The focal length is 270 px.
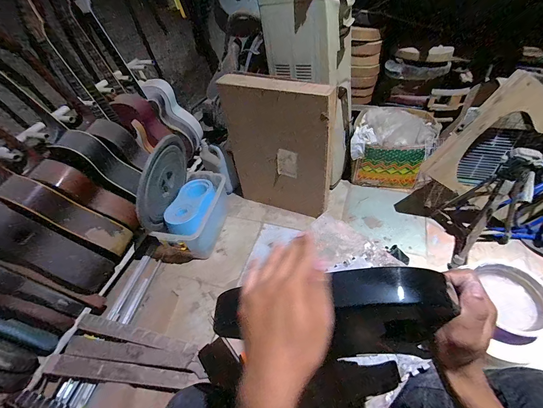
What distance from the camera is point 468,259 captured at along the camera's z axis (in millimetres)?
1162

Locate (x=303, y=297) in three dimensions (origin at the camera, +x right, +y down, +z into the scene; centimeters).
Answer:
(3.2, 9.1, 26.3)

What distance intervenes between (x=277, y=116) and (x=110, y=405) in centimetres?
121.5

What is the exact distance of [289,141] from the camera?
3.795ft

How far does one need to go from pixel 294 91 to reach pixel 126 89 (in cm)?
91.8

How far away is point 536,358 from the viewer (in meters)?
0.919

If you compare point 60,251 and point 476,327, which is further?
point 60,251

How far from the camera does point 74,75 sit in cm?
113.7

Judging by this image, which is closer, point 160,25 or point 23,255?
point 23,255

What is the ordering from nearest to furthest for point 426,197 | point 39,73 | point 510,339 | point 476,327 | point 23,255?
point 476,327, point 510,339, point 23,255, point 39,73, point 426,197

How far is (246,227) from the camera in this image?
1447 mm

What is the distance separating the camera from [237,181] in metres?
1.498

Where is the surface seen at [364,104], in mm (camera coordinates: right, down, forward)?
(540, -573, 1551)

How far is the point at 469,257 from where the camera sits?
1.173 m

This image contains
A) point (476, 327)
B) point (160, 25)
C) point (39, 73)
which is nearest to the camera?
point (476, 327)

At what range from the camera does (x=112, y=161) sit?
1200 millimetres

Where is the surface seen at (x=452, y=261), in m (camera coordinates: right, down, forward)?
(0.786, 0.250, 1.166)

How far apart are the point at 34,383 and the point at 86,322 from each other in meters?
0.228

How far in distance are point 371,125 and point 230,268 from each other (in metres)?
1.050

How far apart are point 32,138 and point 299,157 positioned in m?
1.067

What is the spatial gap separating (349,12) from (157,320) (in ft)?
4.740

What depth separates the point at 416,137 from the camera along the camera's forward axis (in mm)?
1312

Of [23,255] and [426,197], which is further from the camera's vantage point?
[426,197]
